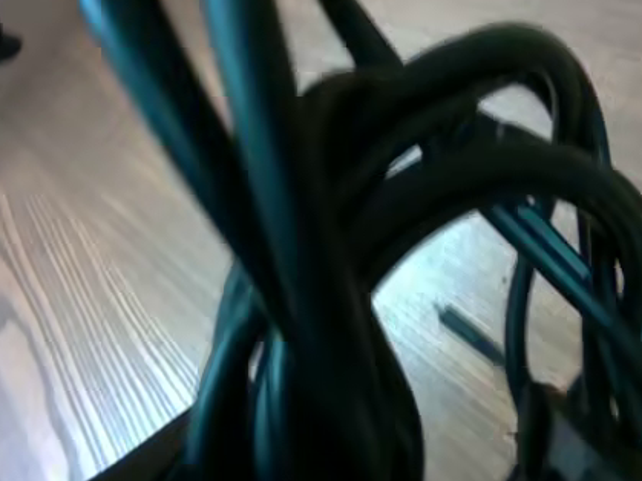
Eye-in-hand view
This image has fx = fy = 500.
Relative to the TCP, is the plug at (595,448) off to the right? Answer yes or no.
Yes
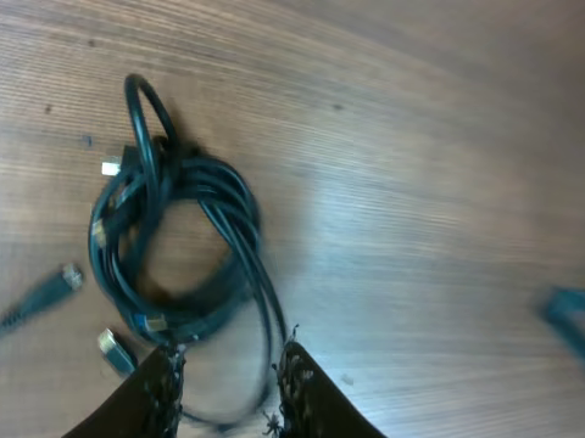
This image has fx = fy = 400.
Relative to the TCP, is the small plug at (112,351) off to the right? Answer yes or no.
No
